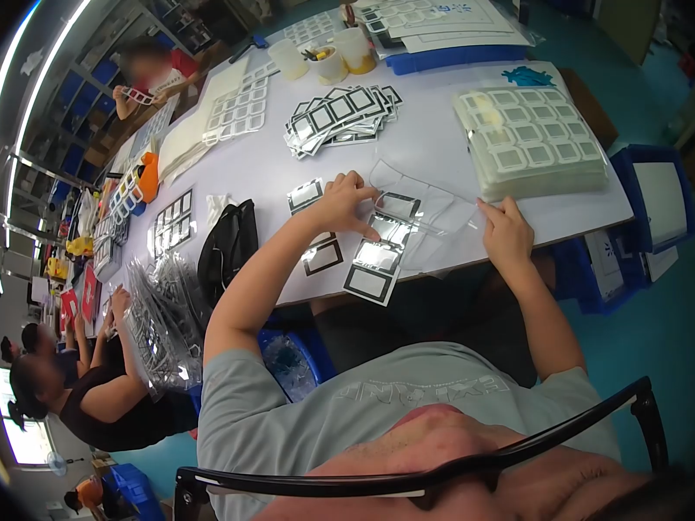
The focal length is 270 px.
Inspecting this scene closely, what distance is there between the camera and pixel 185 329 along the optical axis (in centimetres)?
50.9

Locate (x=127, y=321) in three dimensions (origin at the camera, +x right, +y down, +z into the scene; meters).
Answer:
(-0.646, 0.175, 0.567)

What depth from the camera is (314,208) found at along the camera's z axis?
44.9 centimetres

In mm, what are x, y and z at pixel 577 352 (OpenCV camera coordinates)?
(405, 162, 319)

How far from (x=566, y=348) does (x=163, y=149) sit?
1.399 meters

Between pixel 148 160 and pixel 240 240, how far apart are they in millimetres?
732

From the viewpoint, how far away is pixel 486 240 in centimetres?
40.8

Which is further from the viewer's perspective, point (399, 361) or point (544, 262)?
point (544, 262)

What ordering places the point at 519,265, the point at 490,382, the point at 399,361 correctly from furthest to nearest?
the point at 399,361, the point at 519,265, the point at 490,382

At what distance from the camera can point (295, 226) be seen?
17.16 inches

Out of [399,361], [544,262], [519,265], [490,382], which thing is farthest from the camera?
[544,262]

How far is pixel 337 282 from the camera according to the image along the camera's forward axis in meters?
0.507

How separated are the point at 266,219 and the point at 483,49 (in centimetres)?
73.0

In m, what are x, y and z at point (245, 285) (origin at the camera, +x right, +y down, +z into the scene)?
(-0.160, 0.039, 0.400)

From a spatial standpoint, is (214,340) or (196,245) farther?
(196,245)

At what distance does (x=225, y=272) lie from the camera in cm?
56.2

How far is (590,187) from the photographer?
358mm

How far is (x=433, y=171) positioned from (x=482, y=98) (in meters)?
0.207

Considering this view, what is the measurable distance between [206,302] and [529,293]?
0.647 m

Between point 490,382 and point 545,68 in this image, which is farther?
point 545,68

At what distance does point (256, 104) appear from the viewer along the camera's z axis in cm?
73.9

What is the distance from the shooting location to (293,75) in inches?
29.02

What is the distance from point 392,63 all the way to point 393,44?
56 millimetres
